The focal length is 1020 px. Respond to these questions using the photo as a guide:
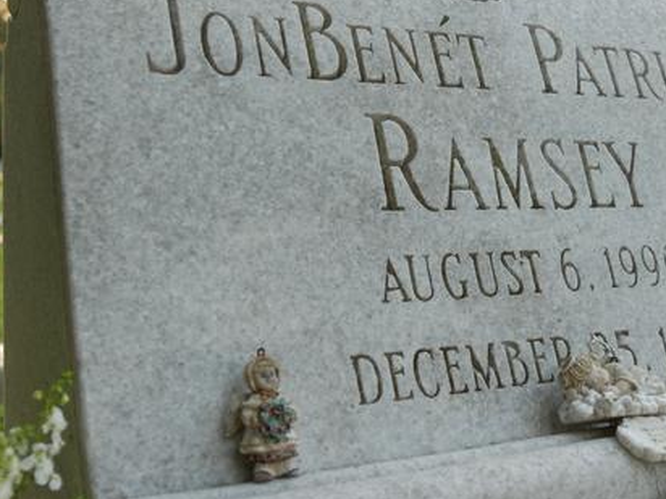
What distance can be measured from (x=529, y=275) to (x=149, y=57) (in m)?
1.24

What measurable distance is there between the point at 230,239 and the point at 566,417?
103cm

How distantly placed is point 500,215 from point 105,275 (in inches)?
46.8

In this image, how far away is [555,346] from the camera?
2.93m

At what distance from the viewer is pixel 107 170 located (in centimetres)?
246

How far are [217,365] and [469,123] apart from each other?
1.12m

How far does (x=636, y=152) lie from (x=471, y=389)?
111 centimetres

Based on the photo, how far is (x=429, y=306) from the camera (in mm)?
2782

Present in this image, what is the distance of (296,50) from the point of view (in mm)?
2824

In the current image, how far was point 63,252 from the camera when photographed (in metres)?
2.39

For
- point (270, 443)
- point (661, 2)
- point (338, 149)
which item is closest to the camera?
point (270, 443)

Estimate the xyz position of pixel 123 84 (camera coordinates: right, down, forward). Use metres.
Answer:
(-0.51, -0.41, 2.54)

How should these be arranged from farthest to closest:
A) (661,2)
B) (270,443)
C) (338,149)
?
(661,2) > (338,149) > (270,443)

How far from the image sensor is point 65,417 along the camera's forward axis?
2.40 m

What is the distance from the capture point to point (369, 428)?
2572 millimetres

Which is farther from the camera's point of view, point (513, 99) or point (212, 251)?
point (513, 99)

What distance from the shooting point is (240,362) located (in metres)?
2.47

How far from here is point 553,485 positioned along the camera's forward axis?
7.99ft

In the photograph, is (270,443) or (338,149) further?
(338,149)

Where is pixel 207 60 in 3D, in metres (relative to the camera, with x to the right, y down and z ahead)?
(-0.33, -0.49, 2.68)

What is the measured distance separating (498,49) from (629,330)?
970 millimetres

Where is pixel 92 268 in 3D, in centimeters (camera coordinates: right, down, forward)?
(-55, 4, 238)

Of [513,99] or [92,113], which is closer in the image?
[92,113]
